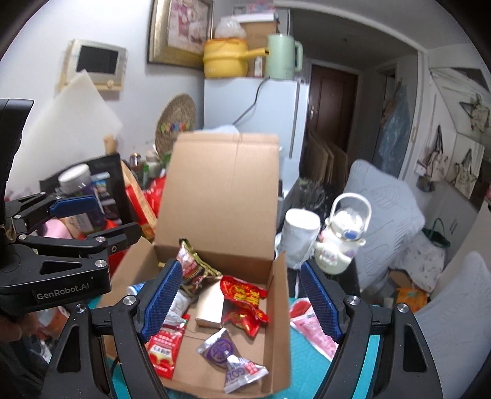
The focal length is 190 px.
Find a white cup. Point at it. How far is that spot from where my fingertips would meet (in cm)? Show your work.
Where the fingertips would meet: at (243, 261), depth: about 12.9 cm
White cup: at (299, 241), depth: about 38.2 cm
Ahead = object depth - fingertip depth = 38.2 - 12.9 = 25.3 cm
Right of the fingertips: about 12.1 cm
Down from the fingertips: about 3.0 cm
Total distance = sqrt(ahead^2 + right^2 + down^2) = sqrt(25.3^2 + 12.1^2 + 3.0^2) = 28.2 cm
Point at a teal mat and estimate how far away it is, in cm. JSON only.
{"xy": [309, 365], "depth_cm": 22.8}
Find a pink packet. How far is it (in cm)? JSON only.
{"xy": [309, 323], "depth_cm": 28.9}
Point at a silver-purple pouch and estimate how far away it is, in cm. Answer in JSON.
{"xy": [228, 357], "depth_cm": 20.5}
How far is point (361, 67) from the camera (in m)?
2.056
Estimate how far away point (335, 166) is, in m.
1.070
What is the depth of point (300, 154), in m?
0.866
